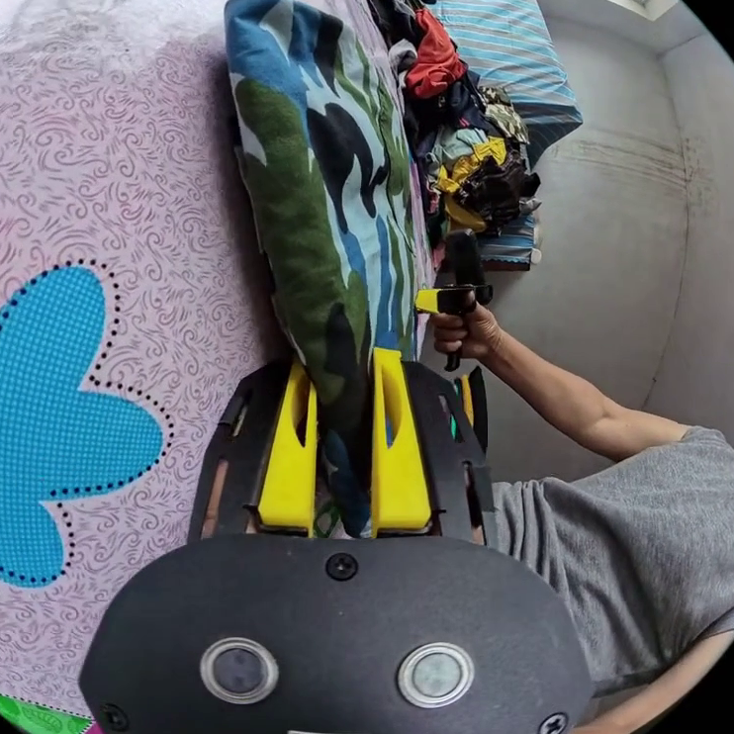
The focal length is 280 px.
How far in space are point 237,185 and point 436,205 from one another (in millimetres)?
1173

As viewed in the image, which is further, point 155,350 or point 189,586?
point 155,350

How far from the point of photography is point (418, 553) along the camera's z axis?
0.05 metres

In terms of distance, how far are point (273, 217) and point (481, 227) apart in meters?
1.59

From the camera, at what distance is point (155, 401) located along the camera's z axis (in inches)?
3.23

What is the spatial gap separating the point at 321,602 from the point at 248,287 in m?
0.13

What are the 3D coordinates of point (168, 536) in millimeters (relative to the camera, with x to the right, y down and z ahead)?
(-78, 71, 82)

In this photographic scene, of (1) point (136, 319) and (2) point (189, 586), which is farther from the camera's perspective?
(1) point (136, 319)

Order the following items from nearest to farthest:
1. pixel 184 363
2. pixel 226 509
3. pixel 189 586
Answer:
pixel 189 586, pixel 226 509, pixel 184 363

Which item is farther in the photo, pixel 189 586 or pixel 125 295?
pixel 125 295

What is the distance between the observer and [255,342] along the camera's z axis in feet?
0.45

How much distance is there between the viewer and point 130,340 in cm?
7.1

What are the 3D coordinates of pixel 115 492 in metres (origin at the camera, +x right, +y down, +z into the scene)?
(-0.083, 0.044, 0.063)

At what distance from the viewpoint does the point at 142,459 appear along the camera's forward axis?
0.07 m

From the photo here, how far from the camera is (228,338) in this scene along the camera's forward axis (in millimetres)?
118

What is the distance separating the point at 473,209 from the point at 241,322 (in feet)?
4.71

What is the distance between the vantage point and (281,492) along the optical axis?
0.07m

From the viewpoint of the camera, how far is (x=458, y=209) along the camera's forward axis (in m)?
1.19

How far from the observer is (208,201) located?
3.80 inches

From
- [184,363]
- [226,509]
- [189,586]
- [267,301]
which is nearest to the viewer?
[189,586]

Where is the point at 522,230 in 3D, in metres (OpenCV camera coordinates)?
(1.127, -0.935, 1.663)

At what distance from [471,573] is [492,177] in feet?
4.89

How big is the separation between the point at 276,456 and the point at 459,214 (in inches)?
57.67
